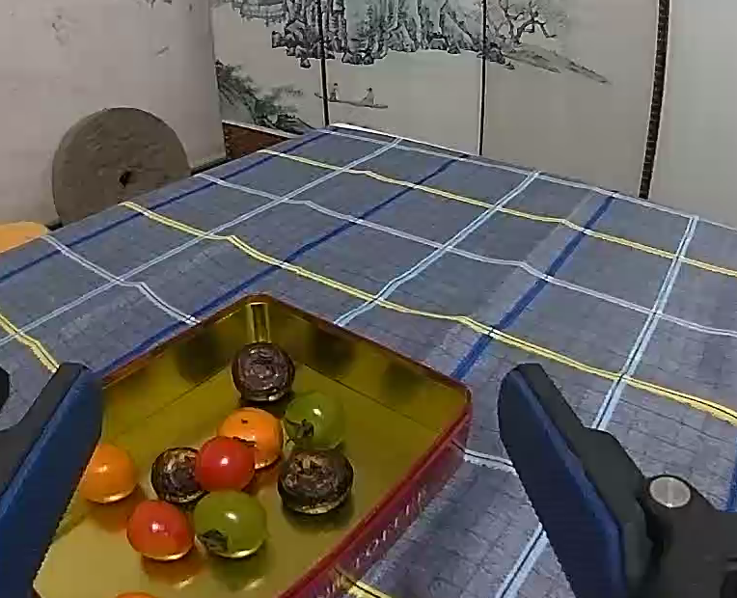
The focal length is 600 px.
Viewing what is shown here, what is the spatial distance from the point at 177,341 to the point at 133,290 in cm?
14.6

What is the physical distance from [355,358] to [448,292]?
0.146 metres

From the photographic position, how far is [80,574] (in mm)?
264

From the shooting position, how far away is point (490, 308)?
1.542ft

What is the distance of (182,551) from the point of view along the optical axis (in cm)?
27.0

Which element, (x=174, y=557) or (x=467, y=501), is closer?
(x=174, y=557)

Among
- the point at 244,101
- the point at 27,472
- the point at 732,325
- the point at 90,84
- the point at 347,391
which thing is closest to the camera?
the point at 27,472

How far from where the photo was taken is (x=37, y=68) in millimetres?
1420

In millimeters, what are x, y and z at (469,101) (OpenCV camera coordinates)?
(242, -451, 1315)

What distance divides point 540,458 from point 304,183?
0.613 m

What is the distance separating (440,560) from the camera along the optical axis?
0.928 ft

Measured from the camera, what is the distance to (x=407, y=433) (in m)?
0.360

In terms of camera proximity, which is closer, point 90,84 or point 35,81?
point 35,81

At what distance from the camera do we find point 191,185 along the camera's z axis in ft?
2.269

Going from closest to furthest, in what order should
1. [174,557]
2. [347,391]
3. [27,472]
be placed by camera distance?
[27,472]
[174,557]
[347,391]

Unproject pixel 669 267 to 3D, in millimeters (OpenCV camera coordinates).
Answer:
(288, -20, 514)

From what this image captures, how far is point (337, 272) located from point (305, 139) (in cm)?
37.1

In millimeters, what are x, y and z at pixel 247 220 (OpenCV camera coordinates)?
(-127, -82, 608)

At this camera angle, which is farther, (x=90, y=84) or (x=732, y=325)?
(x=90, y=84)

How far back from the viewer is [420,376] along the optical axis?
0.345m

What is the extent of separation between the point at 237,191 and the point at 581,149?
0.693 m

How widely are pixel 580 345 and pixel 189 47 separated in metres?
1.776

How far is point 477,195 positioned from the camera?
654mm
